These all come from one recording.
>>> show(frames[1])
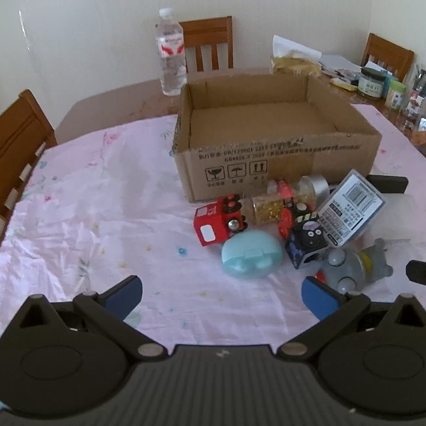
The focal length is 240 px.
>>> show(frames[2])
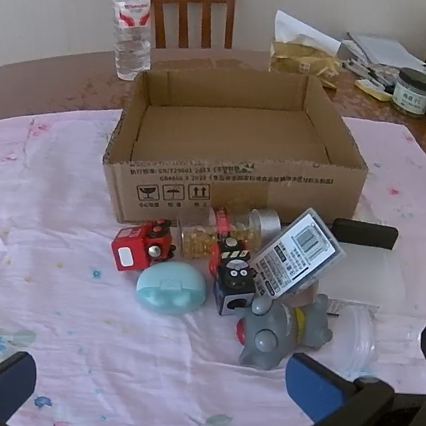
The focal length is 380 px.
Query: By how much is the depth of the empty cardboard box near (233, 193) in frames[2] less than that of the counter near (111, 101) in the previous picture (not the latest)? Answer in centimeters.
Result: 19.4 centimeters.
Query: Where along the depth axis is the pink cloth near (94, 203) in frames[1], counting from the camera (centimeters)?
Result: Approx. 29.8 centimeters.
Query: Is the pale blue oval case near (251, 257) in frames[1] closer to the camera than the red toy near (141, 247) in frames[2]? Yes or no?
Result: Yes.
